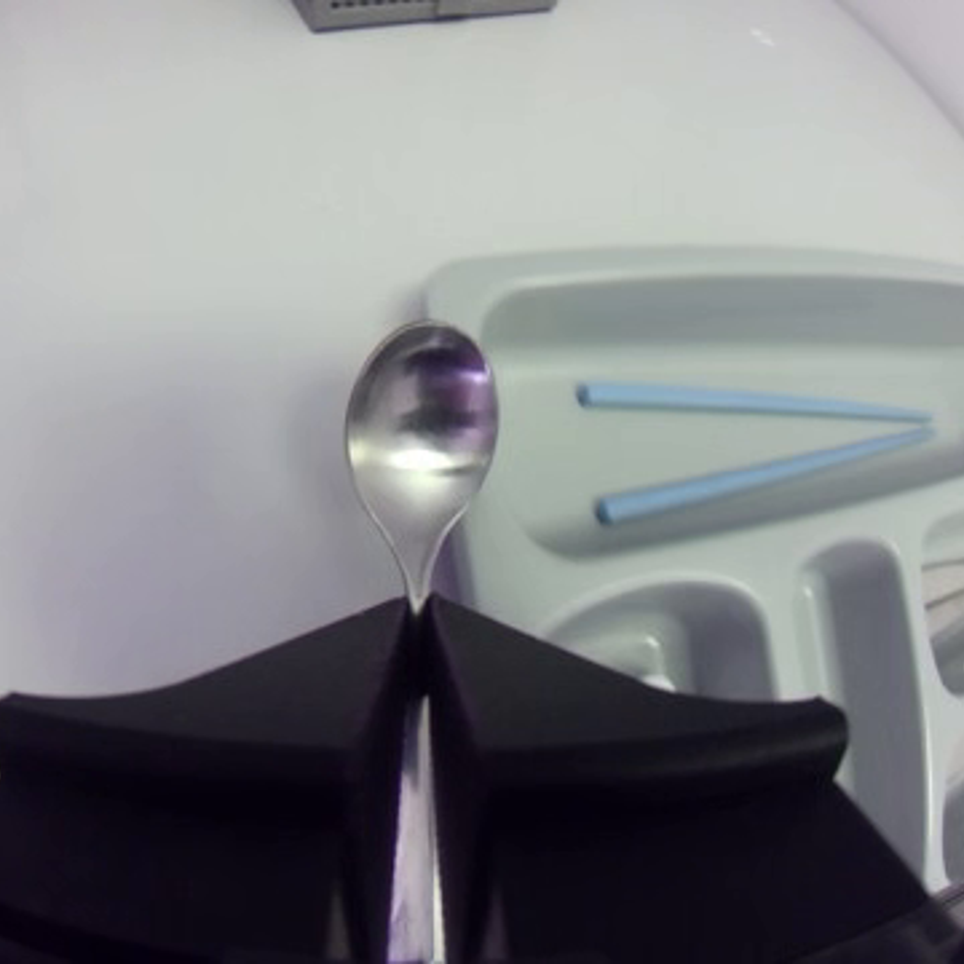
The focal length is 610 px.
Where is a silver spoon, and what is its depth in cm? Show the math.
Location: (419, 432)
Opposite edges: (347, 429), (475, 491)
Size in the image = √((475 - 347)² + (491 - 429)²) = 142 px
Real size ≈ 2.5 cm
Depth = focal length · real size / size in the image = 610 · 2.5 / 142 = 10.7 cm
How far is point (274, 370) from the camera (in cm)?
17.8
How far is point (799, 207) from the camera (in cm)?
24.0
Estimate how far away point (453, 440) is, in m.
0.106
